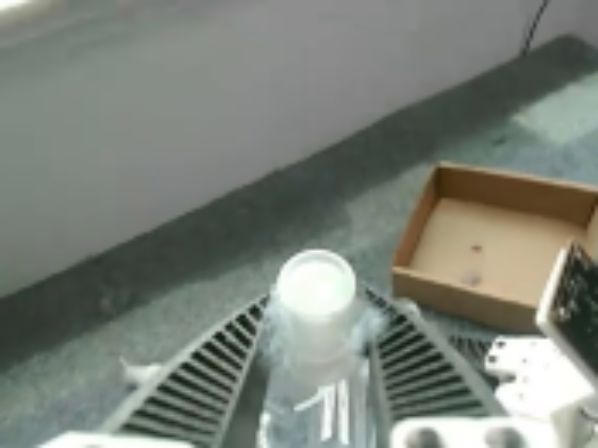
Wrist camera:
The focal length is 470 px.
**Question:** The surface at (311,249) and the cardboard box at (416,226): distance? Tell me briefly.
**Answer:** Just about 0.110 metres.

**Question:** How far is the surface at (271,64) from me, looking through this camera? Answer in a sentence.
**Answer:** The camera is 0.515 metres from the surface at (271,64).

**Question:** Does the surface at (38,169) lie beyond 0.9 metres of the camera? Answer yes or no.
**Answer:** no

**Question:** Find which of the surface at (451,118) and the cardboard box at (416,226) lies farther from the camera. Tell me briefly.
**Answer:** Farther: the surface at (451,118)

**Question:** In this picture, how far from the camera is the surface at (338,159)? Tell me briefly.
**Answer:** 0.591 metres.

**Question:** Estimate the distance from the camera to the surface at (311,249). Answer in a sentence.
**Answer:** I'd say 0.494 metres.

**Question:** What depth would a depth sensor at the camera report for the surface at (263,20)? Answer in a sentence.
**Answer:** The surface at (263,20) sits about 0.484 metres away.

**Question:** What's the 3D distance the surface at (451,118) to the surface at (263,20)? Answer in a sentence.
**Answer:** My estimate is 0.274 metres.

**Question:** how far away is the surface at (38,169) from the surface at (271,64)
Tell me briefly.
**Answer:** About 0.258 metres, straight-line.

